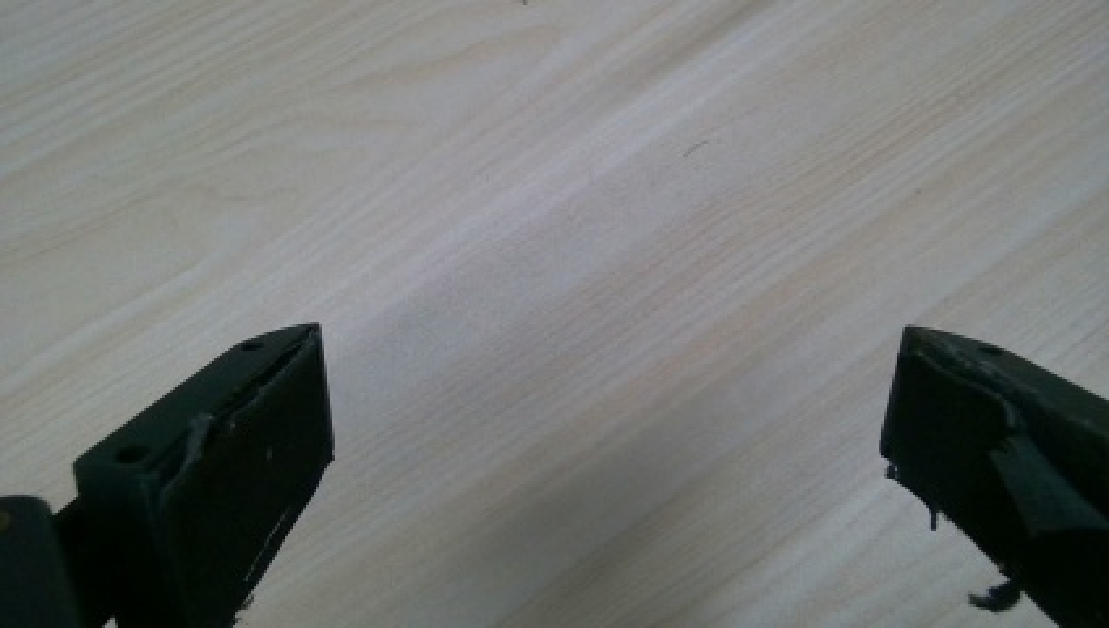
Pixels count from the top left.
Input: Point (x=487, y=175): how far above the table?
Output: ~0 mm
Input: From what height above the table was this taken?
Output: ~147 mm
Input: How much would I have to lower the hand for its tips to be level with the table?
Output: ~35 mm
